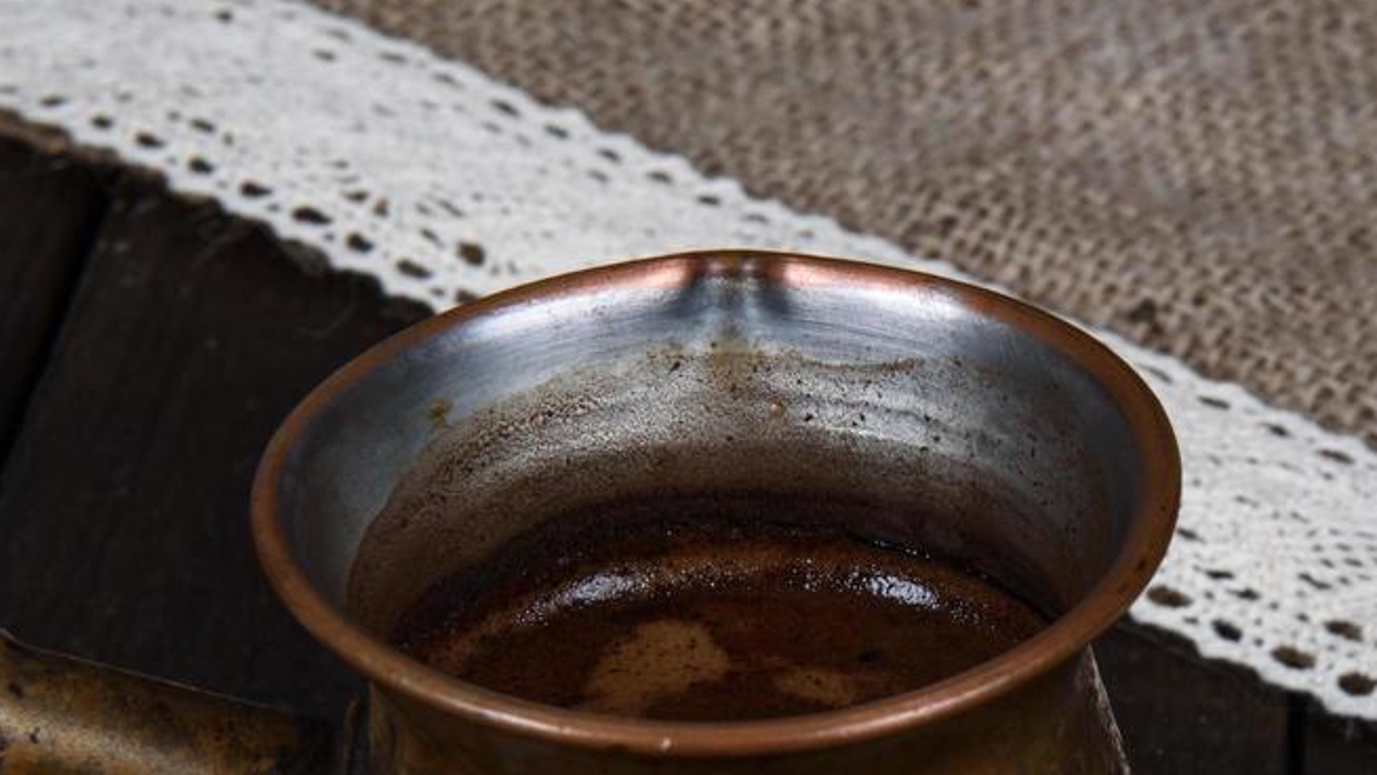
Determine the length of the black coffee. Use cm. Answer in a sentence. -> The estimate for the length of the black coffee is 5 cm.
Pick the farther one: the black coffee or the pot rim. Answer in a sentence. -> When the black coffee and the pot rim are compared by camera distance, the farther is the black coffee.
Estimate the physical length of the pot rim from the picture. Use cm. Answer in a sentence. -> Measured along its longest side, the pot rim is about 7 cm.
